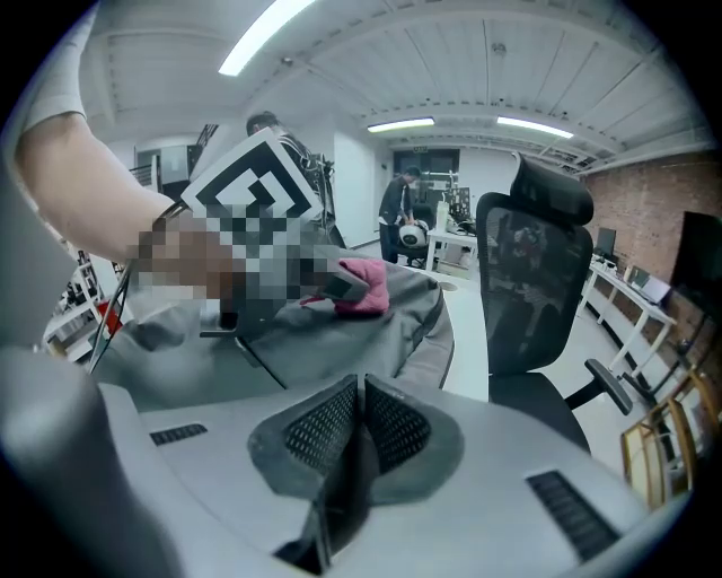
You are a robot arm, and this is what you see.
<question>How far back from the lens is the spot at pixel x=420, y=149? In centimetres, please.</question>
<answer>Approximately 334.2 cm</answer>
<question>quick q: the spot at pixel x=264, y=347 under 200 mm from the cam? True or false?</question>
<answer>True</answer>
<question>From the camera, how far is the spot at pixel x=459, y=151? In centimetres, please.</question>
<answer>Approximately 314.0 cm</answer>
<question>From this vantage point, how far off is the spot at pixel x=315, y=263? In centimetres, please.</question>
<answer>Approximately 14.0 cm</answer>
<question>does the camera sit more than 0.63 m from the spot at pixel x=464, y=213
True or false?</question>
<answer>True</answer>
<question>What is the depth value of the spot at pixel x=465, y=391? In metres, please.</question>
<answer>Approximately 0.172 m</answer>
